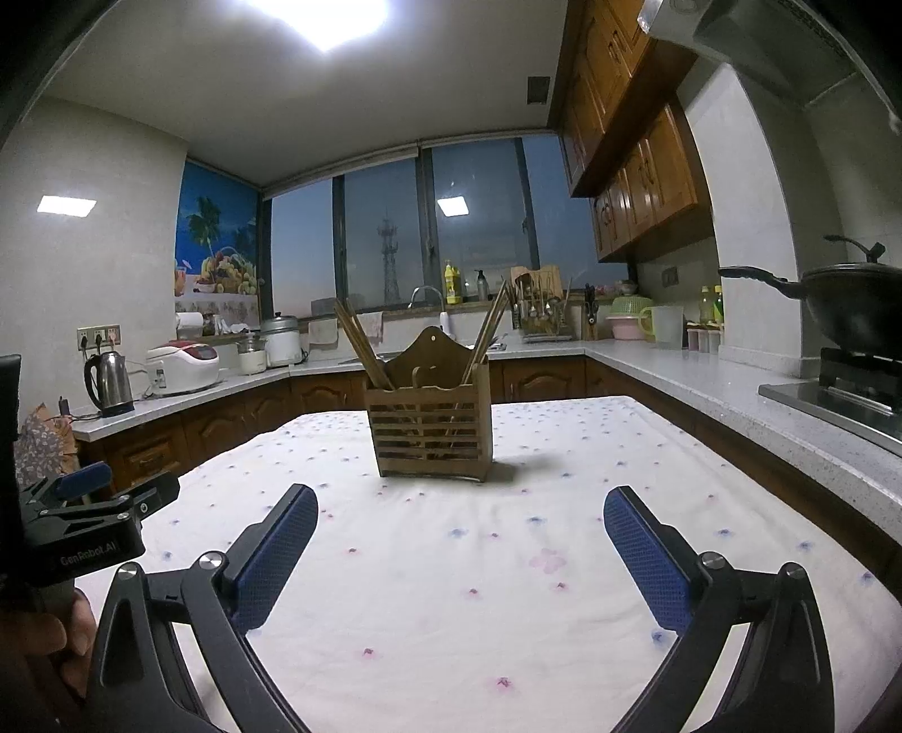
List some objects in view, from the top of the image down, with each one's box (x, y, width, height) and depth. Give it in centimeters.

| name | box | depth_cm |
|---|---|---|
| yellow detergent bottle | [444, 259, 17, 45] | 195.0 |
| green plastic basket | [609, 295, 45, 21] | 163.7 |
| clear plastic pitcher | [639, 305, 44, 44] | 109.5 |
| white electric pot | [260, 313, 42, 55] | 184.9 |
| white electric pot | [237, 333, 30, 43] | 164.2 |
| white rice cooker | [146, 340, 73, 56] | 103.5 |
| wooden utensil holder | [364, 363, 129, 119] | 41.3 |

